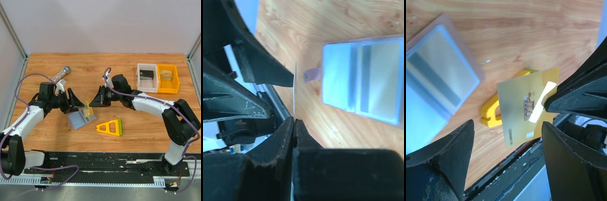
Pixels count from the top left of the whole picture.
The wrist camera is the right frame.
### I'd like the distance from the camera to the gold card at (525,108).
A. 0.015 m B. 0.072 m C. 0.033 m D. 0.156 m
D

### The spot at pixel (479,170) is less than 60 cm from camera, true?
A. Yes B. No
A

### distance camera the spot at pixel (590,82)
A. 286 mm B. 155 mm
B

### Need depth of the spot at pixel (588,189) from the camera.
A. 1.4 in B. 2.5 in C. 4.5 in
B

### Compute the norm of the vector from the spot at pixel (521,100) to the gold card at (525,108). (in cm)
1.1 cm.

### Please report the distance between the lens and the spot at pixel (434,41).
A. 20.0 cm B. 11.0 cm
A

